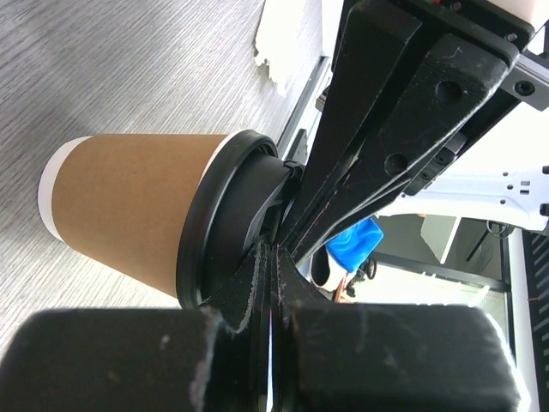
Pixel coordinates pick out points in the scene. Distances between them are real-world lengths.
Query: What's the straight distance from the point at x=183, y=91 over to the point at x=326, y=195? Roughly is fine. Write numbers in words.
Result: Sixteen centimetres.
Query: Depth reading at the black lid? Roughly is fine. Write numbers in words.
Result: Thirteen centimetres.
